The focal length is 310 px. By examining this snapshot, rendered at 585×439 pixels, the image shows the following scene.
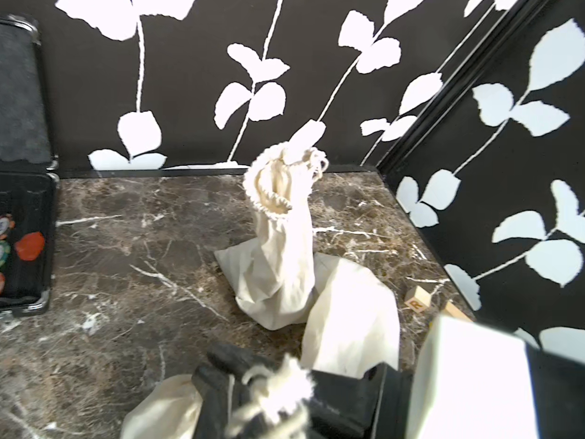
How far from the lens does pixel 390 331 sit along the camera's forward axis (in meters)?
0.48

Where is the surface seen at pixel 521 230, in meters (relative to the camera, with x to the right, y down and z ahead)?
(0.445, 0.021, 0.738)

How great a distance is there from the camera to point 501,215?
76.3cm

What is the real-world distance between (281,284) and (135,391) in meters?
0.22

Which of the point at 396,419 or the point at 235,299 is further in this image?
the point at 235,299

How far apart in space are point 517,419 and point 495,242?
2.602 ft

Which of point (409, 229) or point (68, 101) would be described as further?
point (409, 229)

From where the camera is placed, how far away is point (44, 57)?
1.198ft

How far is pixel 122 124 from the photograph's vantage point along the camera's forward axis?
0.49 m

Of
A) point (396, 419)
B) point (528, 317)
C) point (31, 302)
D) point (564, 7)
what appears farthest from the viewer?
point (528, 317)

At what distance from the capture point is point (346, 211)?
0.75m

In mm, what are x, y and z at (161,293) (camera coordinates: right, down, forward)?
(-198, 104, 442)

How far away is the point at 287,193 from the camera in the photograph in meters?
0.31

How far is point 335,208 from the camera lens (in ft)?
2.43

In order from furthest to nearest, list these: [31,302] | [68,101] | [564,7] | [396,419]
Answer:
[564,7]
[68,101]
[31,302]
[396,419]

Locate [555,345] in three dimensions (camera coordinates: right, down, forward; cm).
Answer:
(48.3, 22.5, 70.7)

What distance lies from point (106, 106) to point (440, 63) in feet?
2.19

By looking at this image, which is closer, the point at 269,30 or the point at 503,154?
the point at 269,30

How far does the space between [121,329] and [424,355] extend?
406 mm

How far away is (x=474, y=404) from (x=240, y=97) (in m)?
0.56

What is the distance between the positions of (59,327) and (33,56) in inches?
12.26

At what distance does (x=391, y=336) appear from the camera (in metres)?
0.47

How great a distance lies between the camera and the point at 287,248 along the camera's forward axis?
32.9 cm
